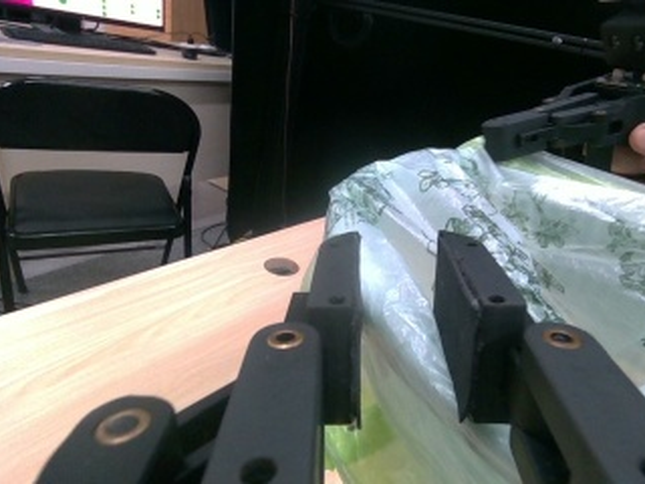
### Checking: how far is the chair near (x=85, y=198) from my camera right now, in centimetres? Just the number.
124.5

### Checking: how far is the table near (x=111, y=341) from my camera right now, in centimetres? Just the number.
44.6

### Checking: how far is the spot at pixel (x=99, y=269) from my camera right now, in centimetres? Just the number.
169.3

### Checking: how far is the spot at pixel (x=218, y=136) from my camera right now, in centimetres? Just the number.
199.4

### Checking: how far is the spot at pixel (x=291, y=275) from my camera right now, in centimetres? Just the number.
60.8

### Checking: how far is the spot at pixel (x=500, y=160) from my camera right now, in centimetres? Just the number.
25.7

